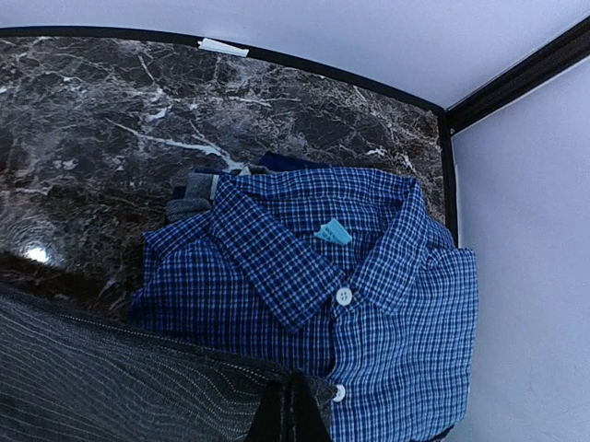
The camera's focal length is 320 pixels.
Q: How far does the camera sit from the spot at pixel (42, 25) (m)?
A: 0.280 meters.
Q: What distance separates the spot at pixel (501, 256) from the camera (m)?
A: 0.358 meters.
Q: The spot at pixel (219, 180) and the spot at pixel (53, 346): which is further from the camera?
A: The spot at pixel (219, 180).
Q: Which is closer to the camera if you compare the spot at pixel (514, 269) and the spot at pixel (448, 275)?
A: The spot at pixel (448, 275).
